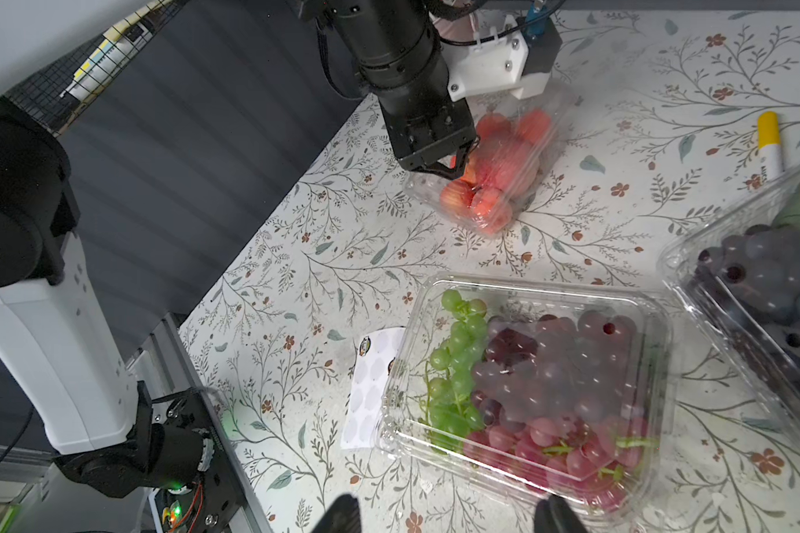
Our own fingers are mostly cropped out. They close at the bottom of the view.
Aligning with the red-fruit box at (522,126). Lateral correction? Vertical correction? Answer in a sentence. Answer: Translate 7.1 cm right and 5.2 cm up.
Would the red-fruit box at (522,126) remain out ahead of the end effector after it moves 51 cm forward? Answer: no
